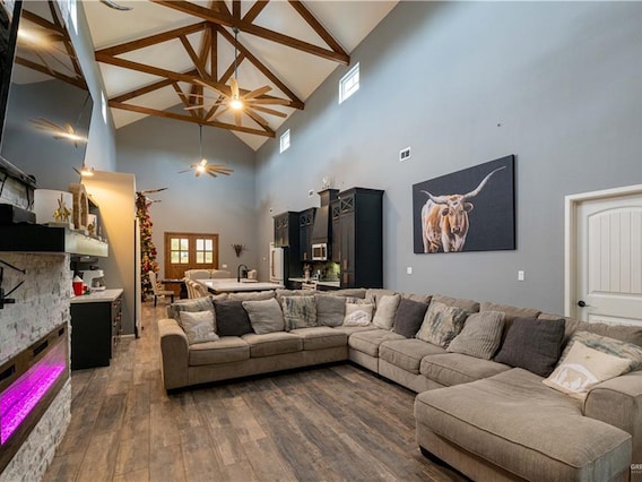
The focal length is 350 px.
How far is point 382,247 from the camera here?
621 cm

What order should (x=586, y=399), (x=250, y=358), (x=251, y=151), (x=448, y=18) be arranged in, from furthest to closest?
(x=251, y=151), (x=448, y=18), (x=250, y=358), (x=586, y=399)

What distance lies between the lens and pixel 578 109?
3327 millimetres

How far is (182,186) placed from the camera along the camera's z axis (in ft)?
39.2

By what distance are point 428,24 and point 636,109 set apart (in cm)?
334

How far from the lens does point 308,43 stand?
7.08m

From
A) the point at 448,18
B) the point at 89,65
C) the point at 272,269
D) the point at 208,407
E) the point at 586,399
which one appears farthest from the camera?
the point at 272,269

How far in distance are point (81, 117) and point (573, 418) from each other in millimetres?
4084

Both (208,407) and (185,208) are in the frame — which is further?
(185,208)

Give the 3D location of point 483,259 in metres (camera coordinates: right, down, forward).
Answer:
(2.04, 0.23, 4.29)

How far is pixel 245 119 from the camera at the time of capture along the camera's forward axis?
1158cm

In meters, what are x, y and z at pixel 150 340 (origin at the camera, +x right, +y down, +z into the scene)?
(-2.80, 1.63, 5.86)

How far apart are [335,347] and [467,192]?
8.61 feet

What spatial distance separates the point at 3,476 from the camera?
1.77 metres

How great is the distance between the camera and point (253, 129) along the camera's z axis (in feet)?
37.3

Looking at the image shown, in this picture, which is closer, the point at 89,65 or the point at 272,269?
the point at 89,65

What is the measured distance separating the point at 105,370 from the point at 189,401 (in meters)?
1.69

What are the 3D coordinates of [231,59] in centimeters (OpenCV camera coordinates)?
(-230, -468, 907)

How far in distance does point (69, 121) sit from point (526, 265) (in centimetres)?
448

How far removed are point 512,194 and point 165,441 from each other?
4.15m

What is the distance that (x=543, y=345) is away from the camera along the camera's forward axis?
2.70 metres

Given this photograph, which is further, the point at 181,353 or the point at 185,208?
the point at 185,208

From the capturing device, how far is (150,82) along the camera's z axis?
9470 millimetres
